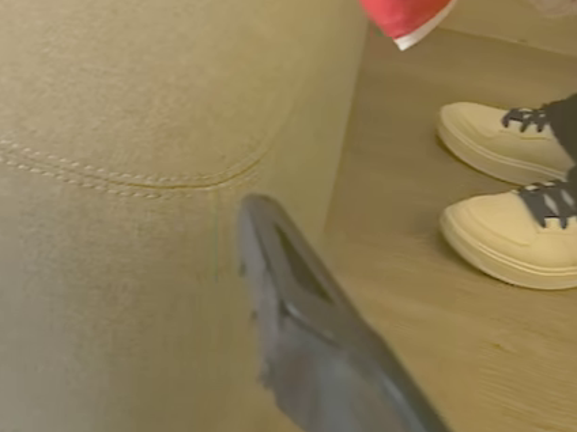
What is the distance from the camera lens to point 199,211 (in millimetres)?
328

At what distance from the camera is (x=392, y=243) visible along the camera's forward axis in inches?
33.83

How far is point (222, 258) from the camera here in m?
0.34

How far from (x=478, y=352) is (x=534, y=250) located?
144 mm

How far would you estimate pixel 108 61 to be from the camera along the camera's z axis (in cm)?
34.4

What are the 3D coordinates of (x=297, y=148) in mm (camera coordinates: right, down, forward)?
(4, -39, 396)

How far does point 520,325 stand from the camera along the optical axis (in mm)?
808

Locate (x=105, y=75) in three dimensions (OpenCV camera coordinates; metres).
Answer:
(-0.095, -0.074, 0.338)

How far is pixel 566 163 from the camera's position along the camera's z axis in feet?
3.11

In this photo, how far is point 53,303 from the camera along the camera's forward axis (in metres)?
0.33

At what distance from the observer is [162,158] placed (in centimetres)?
32.4

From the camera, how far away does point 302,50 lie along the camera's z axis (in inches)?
16.97

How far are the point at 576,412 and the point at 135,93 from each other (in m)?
0.59

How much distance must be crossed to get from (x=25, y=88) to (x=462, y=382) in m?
0.55

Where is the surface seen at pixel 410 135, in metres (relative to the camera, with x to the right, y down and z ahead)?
(0.171, -0.120, 1.033)

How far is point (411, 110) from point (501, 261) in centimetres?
33.1
